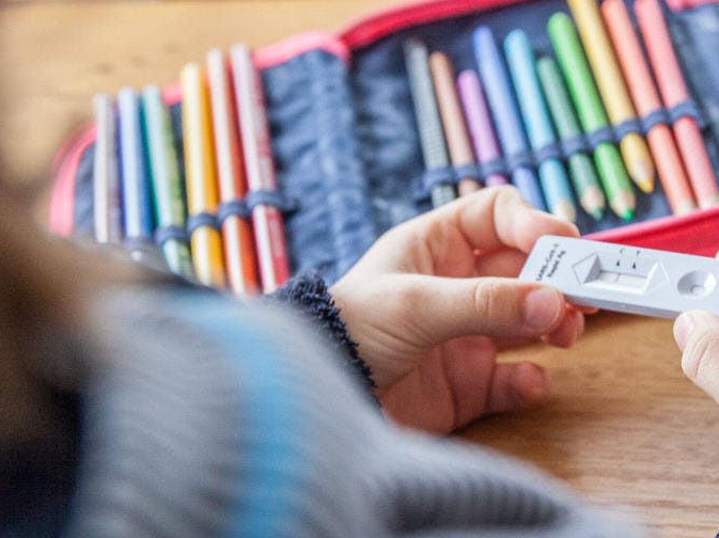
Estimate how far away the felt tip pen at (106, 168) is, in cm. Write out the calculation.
Edge pixels: (108, 94), (107, 244)
Physical size parallel to the image plane ≈ 7.8 cm
Size in the image = √((108 − 107)² + (244 − 94)²) = 150 px
Focal length ≈ 1500 px
Depth = focal length × physical size ÷ size in the image = 1500 × 7.8 ÷ 150 = 78.0 cm
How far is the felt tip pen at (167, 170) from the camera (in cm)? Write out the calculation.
Edge pixels: (154, 85), (178, 273)
Physical size parallel to the image plane ≈ 9.8 cm
Size in the image = √((178 − 154)² + (273 − 85)²) = 190 px
Depth = focal length × physical size ÷ size in the image = 1500 × 9.8 ÷ 190 = 77.4 cm
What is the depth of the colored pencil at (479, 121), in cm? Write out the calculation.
Edge pixels: (464, 69), (497, 185)
Physical size parallel to the image plane ≈ 6.3 cm
Size in the image = √((497 − 464)² + (185 − 69)²) = 121 px
Depth = focal length × physical size ÷ size in the image = 1500 × 6.3 ÷ 121 = 78.1 cm
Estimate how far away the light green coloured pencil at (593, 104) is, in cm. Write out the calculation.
Edge pixels: (555, 14), (630, 219)
Physical size parallel to the image plane ≈ 11.2 cm
Size in the image = √((630 − 555)² + (219 − 14)²) = 218 px
Depth = focal length × physical size ÷ size in the image = 1500 × 11.2 ÷ 218 = 77.1 cm
